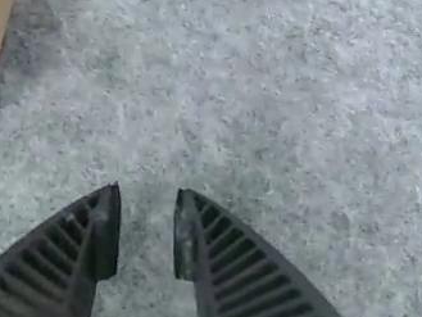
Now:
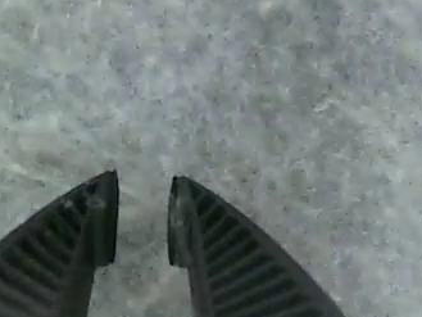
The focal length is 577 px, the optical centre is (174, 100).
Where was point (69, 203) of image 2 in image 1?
on the gripper
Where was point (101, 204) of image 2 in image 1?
on the gripper
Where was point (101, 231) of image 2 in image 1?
on the gripper
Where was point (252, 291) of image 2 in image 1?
on the gripper
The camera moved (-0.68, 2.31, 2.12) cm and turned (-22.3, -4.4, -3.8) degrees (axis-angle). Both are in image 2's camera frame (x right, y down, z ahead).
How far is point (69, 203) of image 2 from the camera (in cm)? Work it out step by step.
In image 1: it moves with the camera, so can't triangulate
Depth ≈ 11.6 cm
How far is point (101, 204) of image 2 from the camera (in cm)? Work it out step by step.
In image 1: it moves with the camera, so can't triangulate
Depth ≈ 11.7 cm
